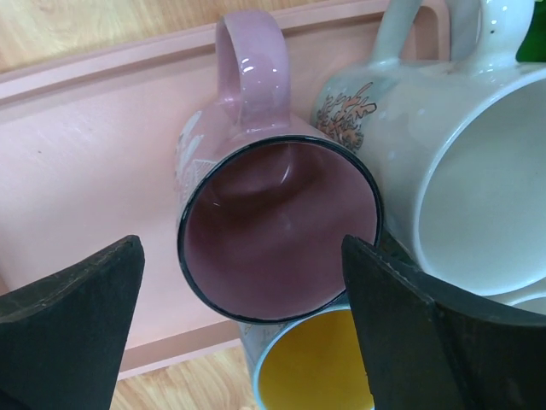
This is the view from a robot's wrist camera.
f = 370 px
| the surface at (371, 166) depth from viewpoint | 0.163 m |
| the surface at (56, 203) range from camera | 0.236 m |
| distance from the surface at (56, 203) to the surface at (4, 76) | 0.083 m |
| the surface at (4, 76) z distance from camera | 0.199 m |
